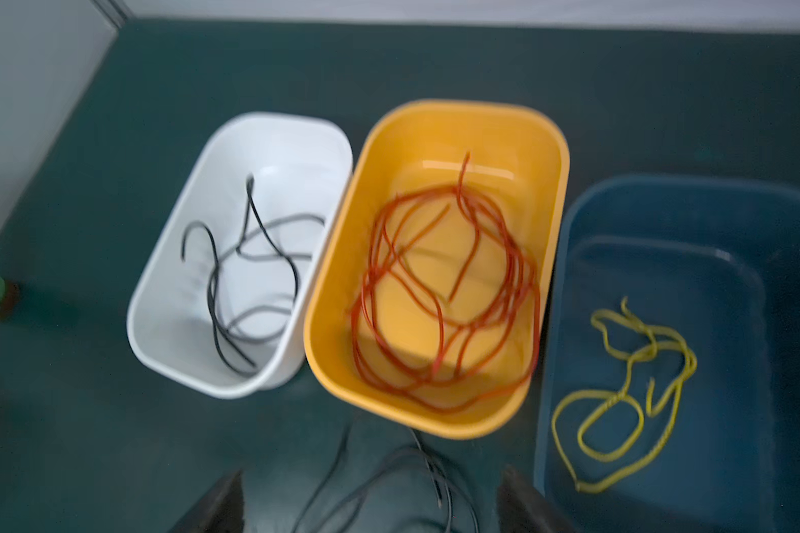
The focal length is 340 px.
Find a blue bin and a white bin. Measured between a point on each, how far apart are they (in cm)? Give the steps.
Blue bin: pixel (716, 528), depth ~ 22.0 cm
White bin: pixel (294, 150), depth ~ 36.4 cm
Gap in the image plane ~ 41.7 cm
Depth gap = 36.4 - 22.0 = 14.4 cm
Total distance = sqrt(gap in the image plane**2 + depth gap**2) = sqrt(41.7**2 + 14.4**2) = 44.1 cm
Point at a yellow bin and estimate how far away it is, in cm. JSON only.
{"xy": [419, 144], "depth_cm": 33.3}
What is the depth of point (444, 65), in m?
0.397
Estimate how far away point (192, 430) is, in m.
0.331
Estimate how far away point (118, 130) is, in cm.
50.2
